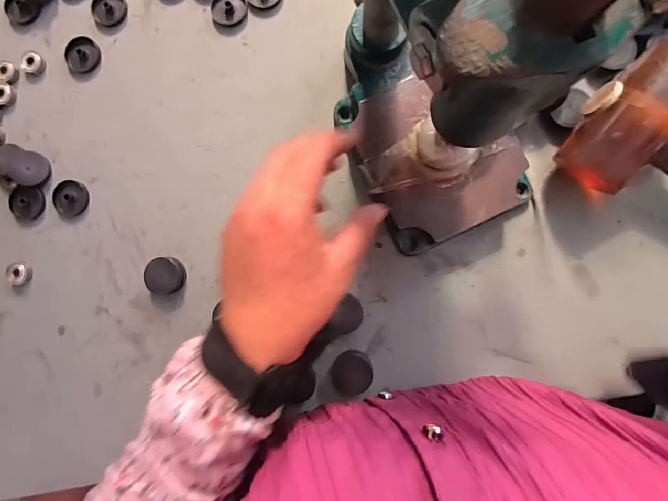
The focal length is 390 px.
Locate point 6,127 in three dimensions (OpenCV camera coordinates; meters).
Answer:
(-0.316, -0.119, 0.353)

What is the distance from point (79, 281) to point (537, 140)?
1.395 feet

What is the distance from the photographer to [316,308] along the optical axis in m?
0.237

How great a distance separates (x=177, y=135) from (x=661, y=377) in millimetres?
422

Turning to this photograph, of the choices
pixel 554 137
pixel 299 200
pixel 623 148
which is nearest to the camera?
pixel 299 200

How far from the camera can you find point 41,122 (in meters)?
0.355

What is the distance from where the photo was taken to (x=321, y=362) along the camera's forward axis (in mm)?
347

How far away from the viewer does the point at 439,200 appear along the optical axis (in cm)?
31.3

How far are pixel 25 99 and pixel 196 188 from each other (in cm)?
19.3

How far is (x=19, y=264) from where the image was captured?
35.3 centimetres

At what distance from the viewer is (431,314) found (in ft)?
1.116

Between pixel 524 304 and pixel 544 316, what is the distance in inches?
0.69

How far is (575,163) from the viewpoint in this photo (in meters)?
0.301

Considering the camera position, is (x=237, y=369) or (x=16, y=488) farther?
(x=16, y=488)

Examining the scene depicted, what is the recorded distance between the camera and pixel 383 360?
34.4cm

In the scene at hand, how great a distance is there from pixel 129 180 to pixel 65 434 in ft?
0.784

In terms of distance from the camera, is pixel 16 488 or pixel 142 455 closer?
pixel 142 455

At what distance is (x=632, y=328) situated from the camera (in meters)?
0.337

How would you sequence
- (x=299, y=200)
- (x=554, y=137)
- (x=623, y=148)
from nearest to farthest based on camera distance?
(x=299, y=200) < (x=623, y=148) < (x=554, y=137)

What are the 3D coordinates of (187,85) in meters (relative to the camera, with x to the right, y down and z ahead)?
(-0.136, -0.154, 0.349)

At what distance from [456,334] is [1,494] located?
0.430 metres

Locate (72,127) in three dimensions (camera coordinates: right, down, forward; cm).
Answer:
(-25.1, -11.8, 35.4)

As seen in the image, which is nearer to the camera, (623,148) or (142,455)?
(142,455)
